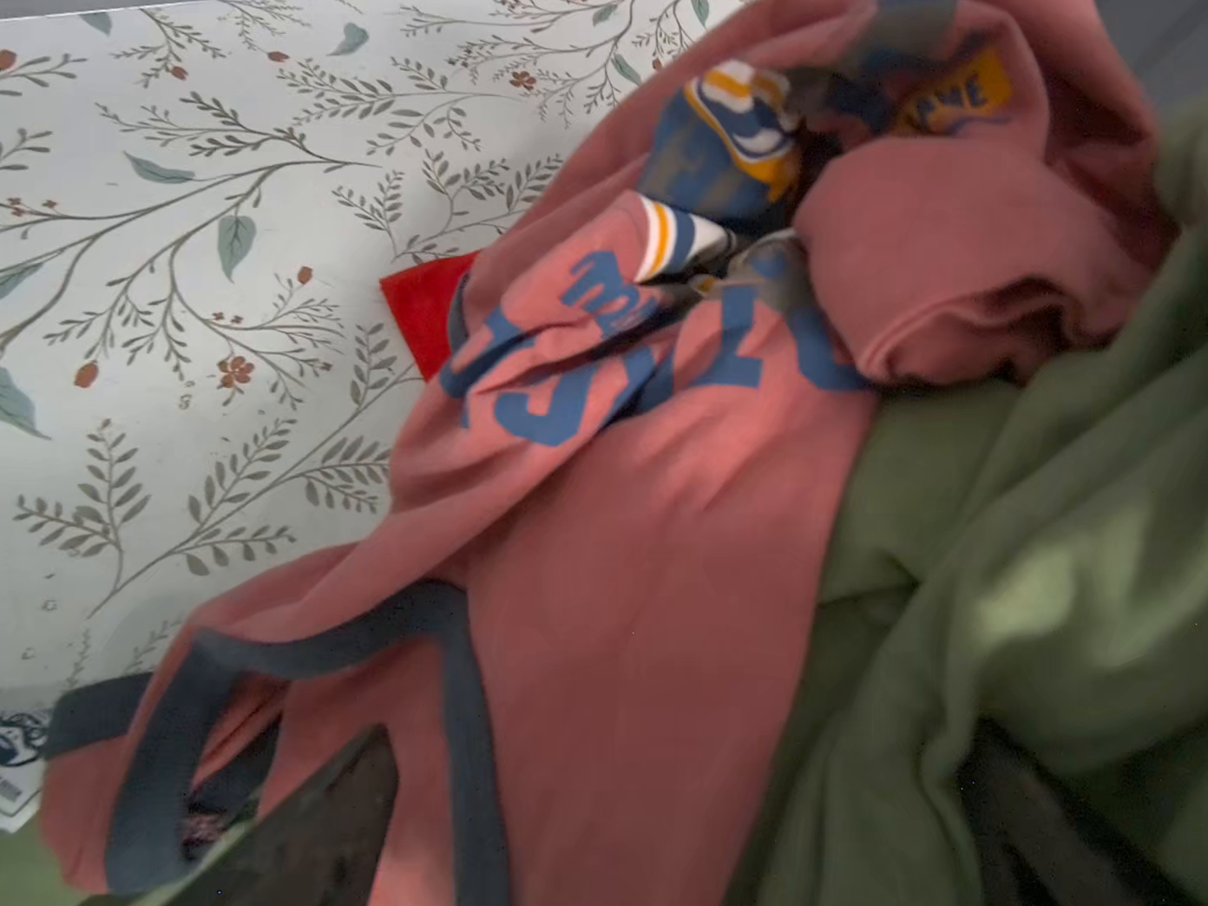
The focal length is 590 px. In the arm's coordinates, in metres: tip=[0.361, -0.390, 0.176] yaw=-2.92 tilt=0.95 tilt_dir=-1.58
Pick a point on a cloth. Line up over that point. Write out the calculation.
Cloth: at (590, 424)
Spot straight below the gripper: (546, 743)
Error right in the picture ≈ -0.014 m, ignoring height (the point only appears right of the landing spot because of the viewpoint)
Error up in the picture ≈ 0.061 m
Picture right, in the arm's axes = (cos(yaw), sin(yaw)) = (cos(-2.92), sin(-2.92)) = (-0.976, -0.220)
Picture up, in the arm's axes = (-sin(yaw), cos(yaw)) = (0.220, -0.976)
Move = error right · picture right + error up · picture up = -0.014 · (-0.976, -0.220) + 0.061 · (0.220, -0.976) = (0.027, -0.056) m
New position = tip + move = (0.361, -0.390) + (0.027, -0.056) = (0.388, -0.446) m
Distance to move = √(0.027² + (-0.056)²) = 0.062 m
Lined up to begin with (within 0.02 m)? 0.062 ≥ 0.02, so no
